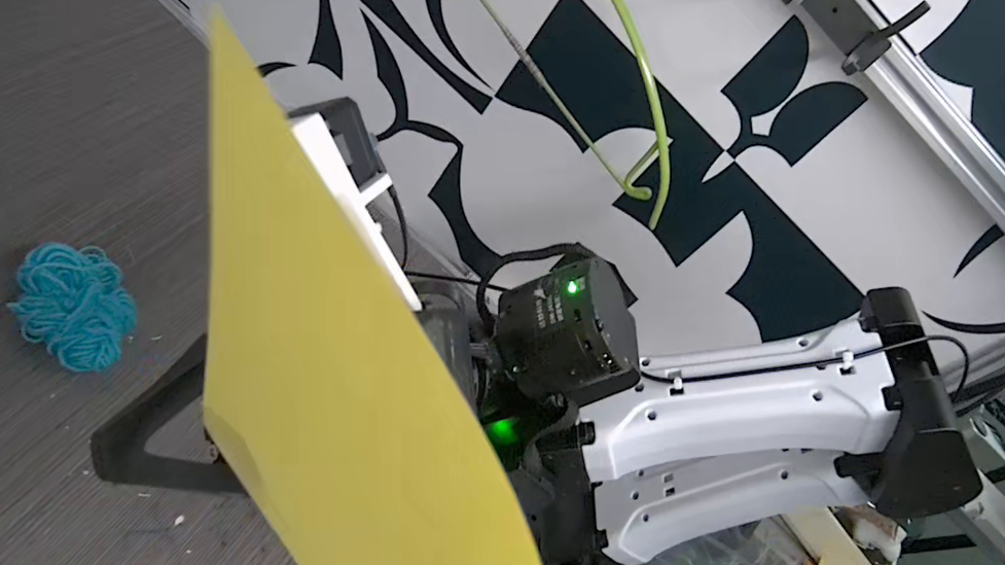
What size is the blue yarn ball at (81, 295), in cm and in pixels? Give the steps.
Actual size ≈ 8.0 cm
Edge pixels: (45, 346), (108, 259)
Apparent size = √((108 − 45)² + (346 − 259)²) = 107 px
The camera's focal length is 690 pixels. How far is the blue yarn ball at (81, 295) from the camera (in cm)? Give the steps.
Depth = focal length × actual size ÷ apparent size = 690 × 8.0 ÷ 107 = 51.6 cm
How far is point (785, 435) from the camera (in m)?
0.39
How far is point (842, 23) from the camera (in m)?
0.57
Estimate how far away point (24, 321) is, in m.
0.50
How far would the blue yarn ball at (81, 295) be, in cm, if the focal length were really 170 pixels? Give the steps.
Depth = focal length × actual size ÷ apparent size = 170 × 8.0 ÷ 107 = 12.7 cm
